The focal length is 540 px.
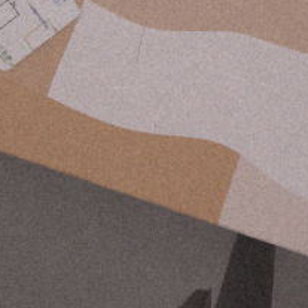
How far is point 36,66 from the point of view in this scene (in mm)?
306

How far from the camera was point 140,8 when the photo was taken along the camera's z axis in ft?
0.94

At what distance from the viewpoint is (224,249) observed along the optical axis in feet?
4.12

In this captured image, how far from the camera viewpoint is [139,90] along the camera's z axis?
0.29m

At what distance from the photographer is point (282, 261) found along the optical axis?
4.030ft
